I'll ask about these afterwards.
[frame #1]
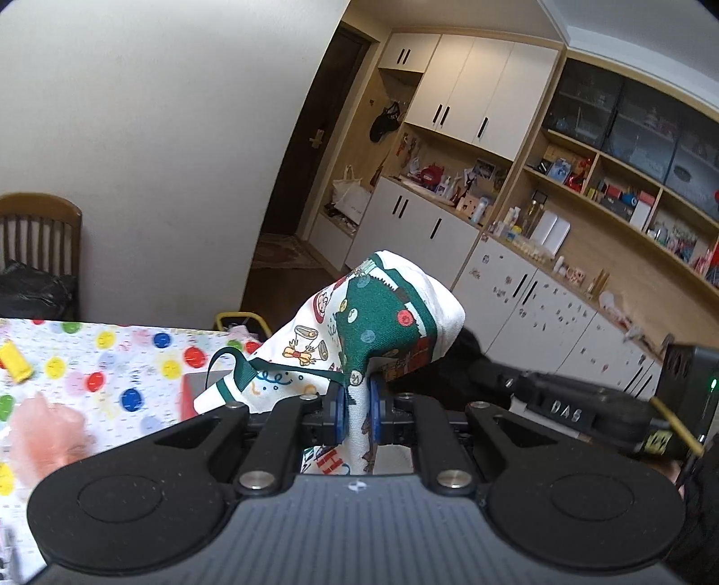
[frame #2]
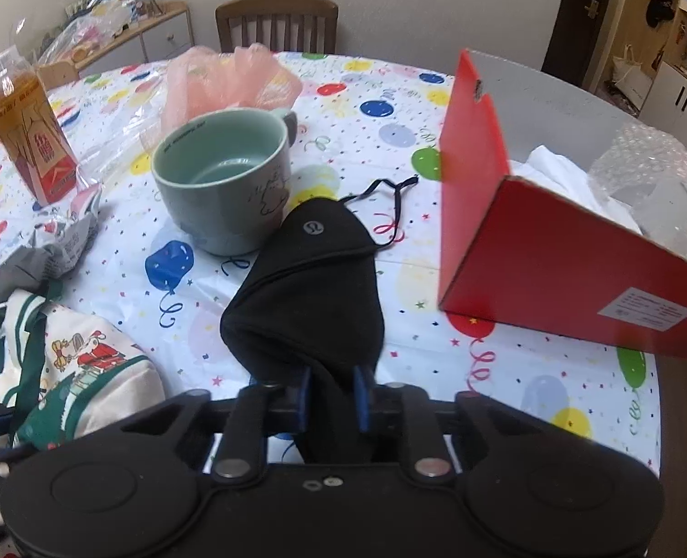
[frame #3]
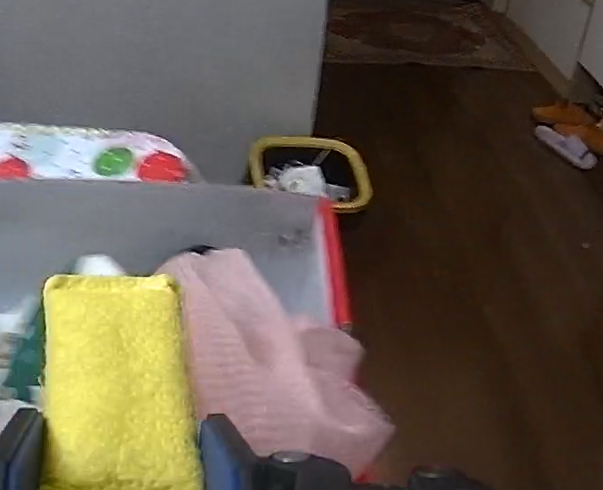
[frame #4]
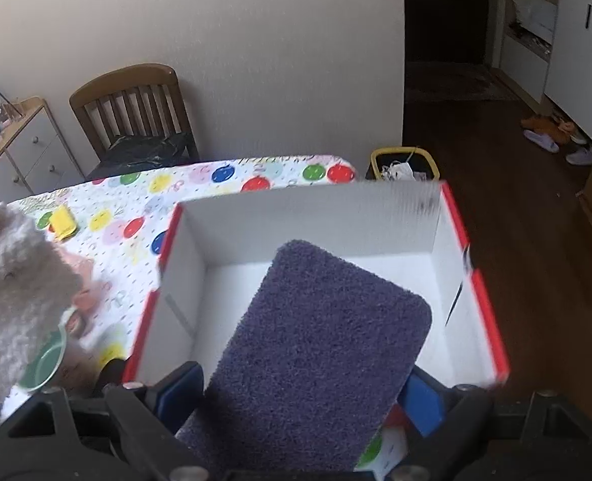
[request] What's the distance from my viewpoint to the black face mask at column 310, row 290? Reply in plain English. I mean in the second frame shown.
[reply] The distance between the lens and the black face mask at column 310, row 290 is 0.6 ft.
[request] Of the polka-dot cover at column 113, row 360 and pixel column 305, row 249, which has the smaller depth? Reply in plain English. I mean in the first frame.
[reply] In the comparison between the polka-dot cover at column 113, row 360 and pixel column 305, row 249, the closer to the camera is the polka-dot cover at column 113, row 360.
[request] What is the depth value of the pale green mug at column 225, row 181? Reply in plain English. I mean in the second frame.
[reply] The depth of the pale green mug at column 225, row 181 is 0.5 ft.
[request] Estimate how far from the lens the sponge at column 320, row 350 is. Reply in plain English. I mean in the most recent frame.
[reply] Looking through the camera, the sponge at column 320, row 350 is about 0.4 ft away.
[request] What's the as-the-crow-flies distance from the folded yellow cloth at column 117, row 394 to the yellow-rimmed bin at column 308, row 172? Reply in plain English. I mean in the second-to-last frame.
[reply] Going straight from the folded yellow cloth at column 117, row 394 to the yellow-rimmed bin at column 308, row 172 covers 4.1 ft.
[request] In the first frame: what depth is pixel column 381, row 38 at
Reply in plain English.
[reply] The distance from the camera to pixel column 381, row 38 is 7.8 ft.
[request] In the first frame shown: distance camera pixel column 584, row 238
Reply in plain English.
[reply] Along the camera's viewing axis, pixel column 584, row 238 is 5.5 ft out.
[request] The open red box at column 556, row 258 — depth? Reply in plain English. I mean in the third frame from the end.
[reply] The distance between the lens and the open red box at column 556, row 258 is 0.5 ft.
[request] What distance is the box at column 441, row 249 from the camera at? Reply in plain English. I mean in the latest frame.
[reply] Measured from the camera, the box at column 441, row 249 is 1.3 ft away.
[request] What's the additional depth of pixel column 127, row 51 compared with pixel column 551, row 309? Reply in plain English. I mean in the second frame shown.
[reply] Taking pixel column 551, row 309 as the reference, pixel column 127, row 51 is farther away by 1.6 ft.
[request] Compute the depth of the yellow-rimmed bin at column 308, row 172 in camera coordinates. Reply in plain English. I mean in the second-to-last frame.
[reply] The camera is separated from the yellow-rimmed bin at column 308, row 172 by 4.5 ft.
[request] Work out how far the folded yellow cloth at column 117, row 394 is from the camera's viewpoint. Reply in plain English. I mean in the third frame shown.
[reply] The range from the camera to the folded yellow cloth at column 117, row 394 is 0.5 ft.
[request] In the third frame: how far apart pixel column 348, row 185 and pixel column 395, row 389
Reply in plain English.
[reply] A straight line from pixel column 348, row 185 to pixel column 395, row 389 would be 1.4 ft long.
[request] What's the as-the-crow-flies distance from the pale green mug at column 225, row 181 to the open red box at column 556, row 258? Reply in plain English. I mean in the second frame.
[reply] The distance separating the pale green mug at column 225, row 181 and the open red box at column 556, row 258 is roughly 0.6 ft.
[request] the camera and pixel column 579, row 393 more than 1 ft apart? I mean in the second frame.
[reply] no
